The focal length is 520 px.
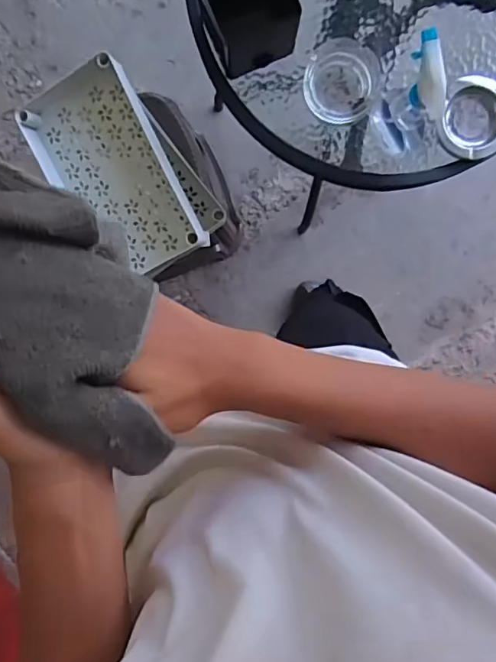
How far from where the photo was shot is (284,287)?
61.51 inches

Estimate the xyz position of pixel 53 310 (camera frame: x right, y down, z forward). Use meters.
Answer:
(-0.103, -0.011, 0.277)

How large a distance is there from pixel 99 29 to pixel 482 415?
155.9 centimetres

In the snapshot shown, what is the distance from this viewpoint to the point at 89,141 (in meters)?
0.929

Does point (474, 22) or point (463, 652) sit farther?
point (474, 22)

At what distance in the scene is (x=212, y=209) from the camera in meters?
0.962

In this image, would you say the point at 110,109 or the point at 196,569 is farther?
the point at 110,109

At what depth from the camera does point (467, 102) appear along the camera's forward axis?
771mm

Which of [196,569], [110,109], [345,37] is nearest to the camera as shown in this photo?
[196,569]

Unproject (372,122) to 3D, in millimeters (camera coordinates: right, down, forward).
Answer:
(190, -317, 780)

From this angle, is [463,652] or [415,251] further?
[415,251]

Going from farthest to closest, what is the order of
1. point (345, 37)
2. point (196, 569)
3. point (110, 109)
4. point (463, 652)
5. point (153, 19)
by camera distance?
1. point (153, 19)
2. point (110, 109)
3. point (345, 37)
4. point (196, 569)
5. point (463, 652)

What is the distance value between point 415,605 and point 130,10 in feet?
5.469

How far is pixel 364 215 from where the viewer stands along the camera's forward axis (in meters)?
1.526

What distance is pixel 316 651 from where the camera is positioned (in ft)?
0.701

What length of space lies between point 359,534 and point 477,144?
27.64 inches

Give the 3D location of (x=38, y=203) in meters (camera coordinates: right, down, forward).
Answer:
(-0.120, -0.073, 0.300)

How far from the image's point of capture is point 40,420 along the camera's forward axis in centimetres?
25.7

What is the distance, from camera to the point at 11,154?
1.547m

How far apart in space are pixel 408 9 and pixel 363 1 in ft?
0.227

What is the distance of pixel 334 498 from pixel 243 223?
1272 mm

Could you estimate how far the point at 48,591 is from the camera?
313mm

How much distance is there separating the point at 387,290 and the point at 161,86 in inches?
35.18
